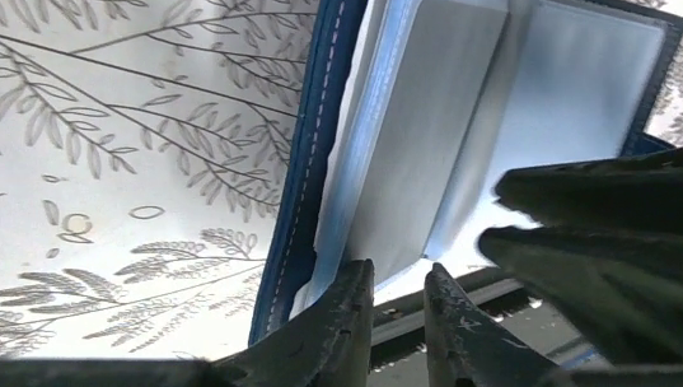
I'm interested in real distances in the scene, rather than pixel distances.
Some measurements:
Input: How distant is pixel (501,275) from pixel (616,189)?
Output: 11.5 centimetres
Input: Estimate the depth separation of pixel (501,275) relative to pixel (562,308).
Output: 10.2 centimetres
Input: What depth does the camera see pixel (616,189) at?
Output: 13.9 centimetres
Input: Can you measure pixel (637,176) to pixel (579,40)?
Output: 4.8 centimetres
